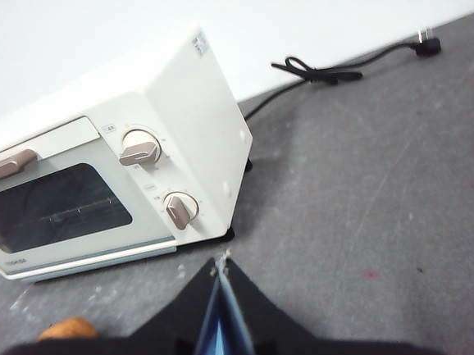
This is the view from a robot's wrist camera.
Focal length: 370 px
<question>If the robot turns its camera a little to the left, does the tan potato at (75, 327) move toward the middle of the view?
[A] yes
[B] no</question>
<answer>A</answer>
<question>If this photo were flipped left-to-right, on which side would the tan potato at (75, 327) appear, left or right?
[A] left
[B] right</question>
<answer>B</answer>
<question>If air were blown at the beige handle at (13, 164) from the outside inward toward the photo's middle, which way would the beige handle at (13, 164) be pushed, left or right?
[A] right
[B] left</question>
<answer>A</answer>
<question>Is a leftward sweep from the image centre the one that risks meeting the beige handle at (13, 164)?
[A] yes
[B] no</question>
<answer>A</answer>
